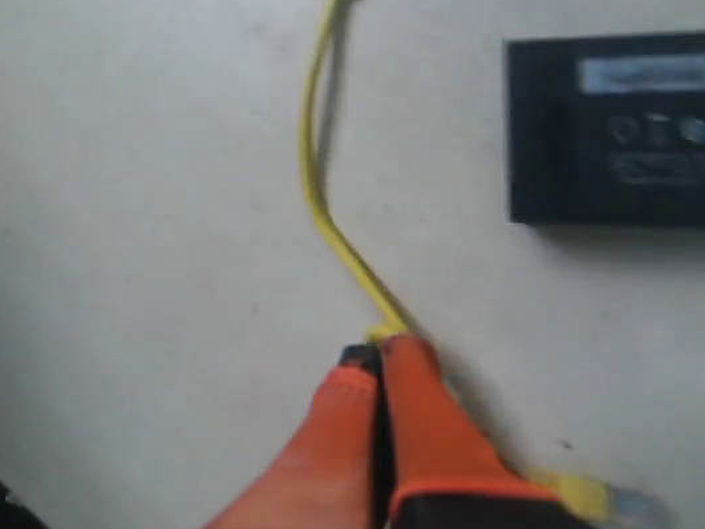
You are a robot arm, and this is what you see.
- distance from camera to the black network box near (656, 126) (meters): 0.18
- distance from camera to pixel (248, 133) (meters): 0.24
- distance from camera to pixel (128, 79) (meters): 0.26
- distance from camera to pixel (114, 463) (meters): 0.28
